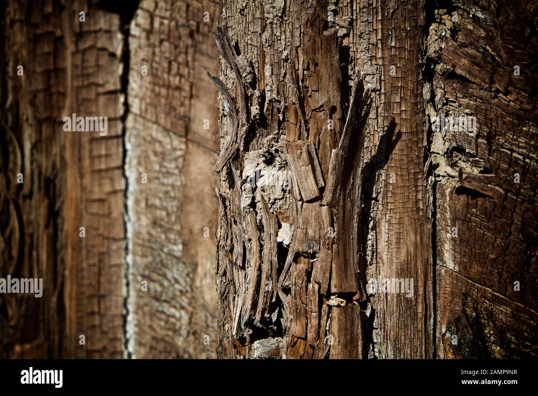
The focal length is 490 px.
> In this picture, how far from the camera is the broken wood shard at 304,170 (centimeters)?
43.4 cm
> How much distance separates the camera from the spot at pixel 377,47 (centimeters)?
43.6 cm
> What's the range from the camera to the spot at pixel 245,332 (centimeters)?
45.4 cm
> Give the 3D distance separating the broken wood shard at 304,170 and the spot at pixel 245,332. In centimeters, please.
16.1 cm
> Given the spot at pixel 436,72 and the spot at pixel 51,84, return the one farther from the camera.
the spot at pixel 51,84
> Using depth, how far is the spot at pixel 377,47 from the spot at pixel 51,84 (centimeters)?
40.8 cm
